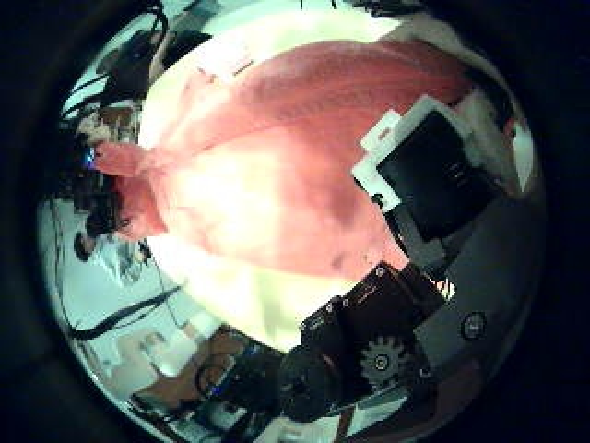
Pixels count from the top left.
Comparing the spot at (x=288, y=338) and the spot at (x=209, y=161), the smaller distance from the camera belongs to the spot at (x=209, y=161).
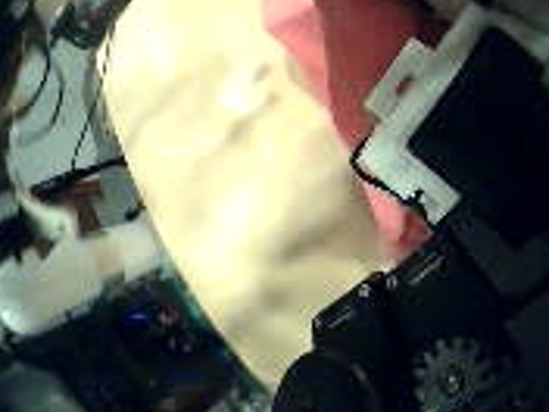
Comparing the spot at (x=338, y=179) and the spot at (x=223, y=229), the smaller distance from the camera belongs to the spot at (x=338, y=179).
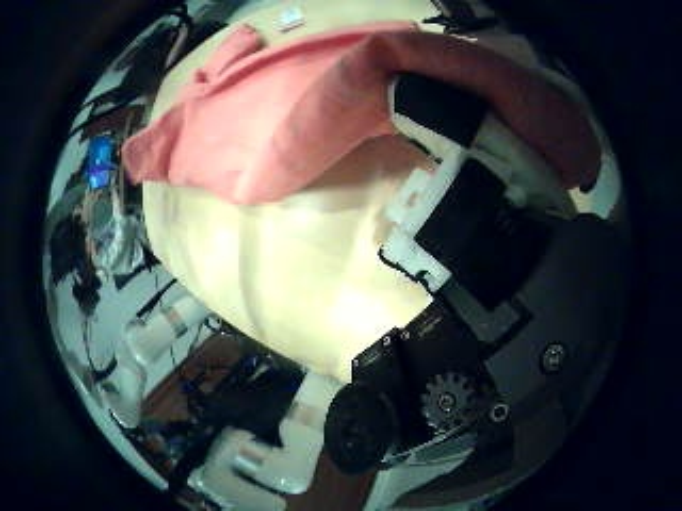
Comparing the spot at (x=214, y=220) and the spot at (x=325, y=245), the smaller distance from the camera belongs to the spot at (x=325, y=245).
